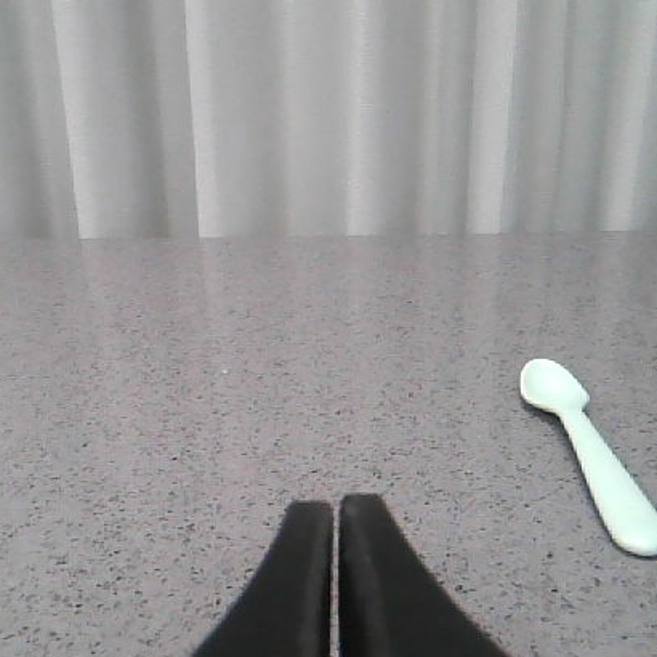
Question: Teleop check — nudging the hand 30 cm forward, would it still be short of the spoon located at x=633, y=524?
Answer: no

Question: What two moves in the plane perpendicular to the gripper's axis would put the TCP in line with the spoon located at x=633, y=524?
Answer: 12.0 cm right, 10.4 cm down.

